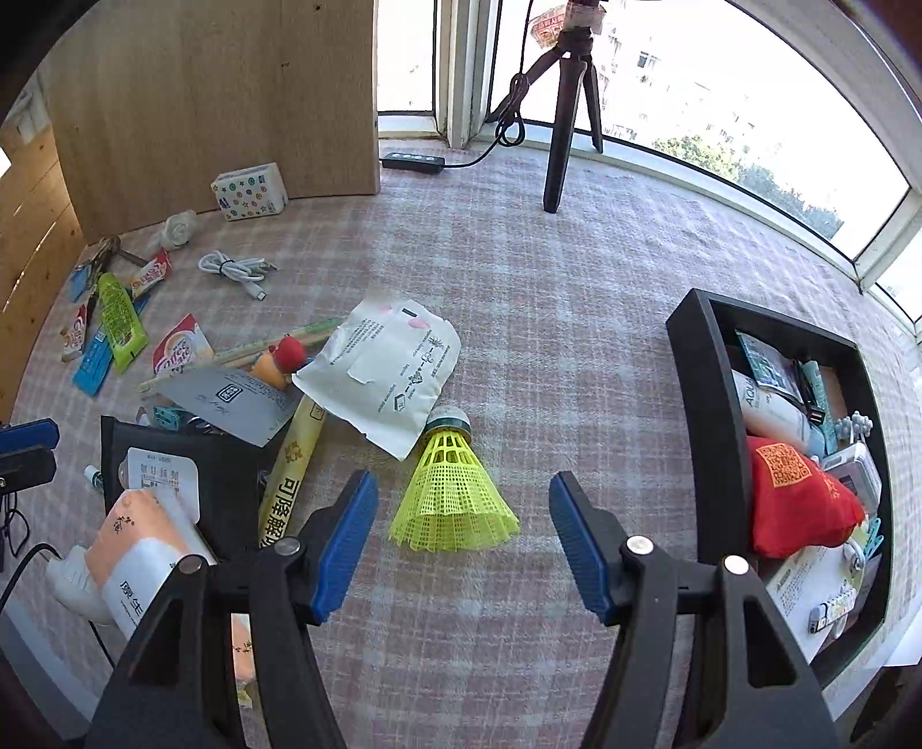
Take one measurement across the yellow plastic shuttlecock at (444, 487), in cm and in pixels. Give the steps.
Real span ≈ 4.7 cm
Endpoints: (396, 512), (484, 468)
Apparent span = √((484 − 396)² + (512 − 468)²) = 98 px
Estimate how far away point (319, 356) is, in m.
0.18
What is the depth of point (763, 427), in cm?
19.1
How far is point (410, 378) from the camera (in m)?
0.19
